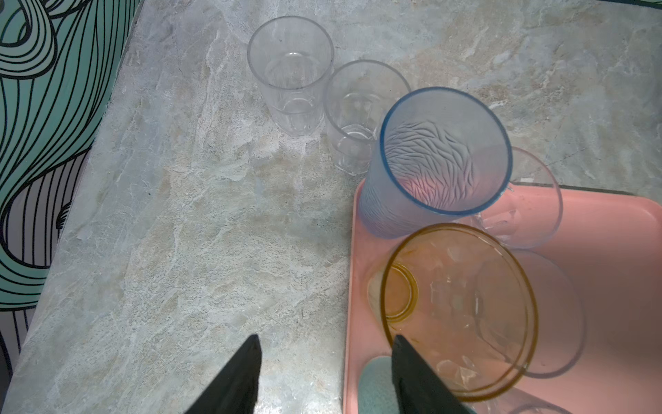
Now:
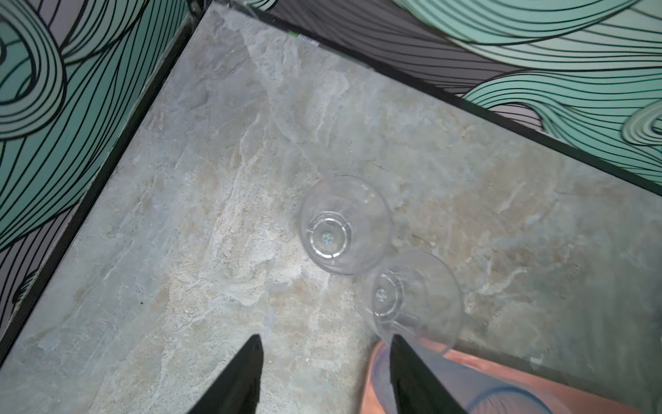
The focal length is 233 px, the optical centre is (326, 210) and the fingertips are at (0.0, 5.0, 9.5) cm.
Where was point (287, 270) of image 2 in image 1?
[266, 147]
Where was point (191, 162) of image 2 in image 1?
[169, 81]
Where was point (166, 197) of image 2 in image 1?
[153, 112]
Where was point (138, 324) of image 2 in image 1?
[149, 210]
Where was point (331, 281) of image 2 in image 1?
[308, 148]
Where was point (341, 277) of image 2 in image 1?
[316, 143]
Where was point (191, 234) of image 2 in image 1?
[179, 135]
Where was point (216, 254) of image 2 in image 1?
[202, 146]
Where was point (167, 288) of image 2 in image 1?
[167, 179]
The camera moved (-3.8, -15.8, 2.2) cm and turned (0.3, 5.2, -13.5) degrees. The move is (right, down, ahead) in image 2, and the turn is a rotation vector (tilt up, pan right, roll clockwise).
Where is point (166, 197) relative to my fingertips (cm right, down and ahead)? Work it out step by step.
Match in image 1: (153, 112)
Lens distortion: small
Corrected for the turn = (153, 112) rotated by (-0.3, -5.2, 13.5) degrees = (149, 64)
Parallax in y = 64 − 197 = -133 px
Pixels from centre = 64 − 210 = -146 px
Depth = (focal length × move down − pixels from centre × move ahead) / parallax = (233 × (-15.8) − (-146) × 2.2) / (-133) = (-3681.4 − (-321.2)) / (-133) = -3360.2 / (-133) = 25.3 cm
Right of the camera ≈ -17.5 cm
Down from the camera ≈ -1.3 cm
Offset = (right, down, depth) − fingertips = (-17.5, -1.3, 25.3) − (0.0, 5.0, 9.5) = (-17.5, -6.3, 15.8) cm
If I closed now, would that point be between the fingertips? no
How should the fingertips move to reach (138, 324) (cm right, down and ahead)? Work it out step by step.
Match in image 1: (149, 210)
Lens distortion: small
Corrected for the turn = (149, 210) rotated by (-0.3, -5.2, 13.5) degrees = (119, 164)
Parallax in y = 164 − 324 = -160 px
Pixels from centre = 164 − 210 = -46 px
Depth = (focal length × move down − pixels from centre × move ahead) / parallax = (233 × (-15.8) − (-46) × 2.2) / (-160) = (-3681.4 − (-101.2)) / (-160) = -3580.2 / (-160) = 22.4 cm
Right of the camera ≈ -18.2 cm
Down from the camera ≈ 10.3 cm
Offset = (right, down, depth) − fingertips = (-18.2, 10.3, 22.4) − (0.0, 5.0, 9.5) = (-18.2, 5.3, 12.9) cm
If I closed now, would that point be between the fingertips? no
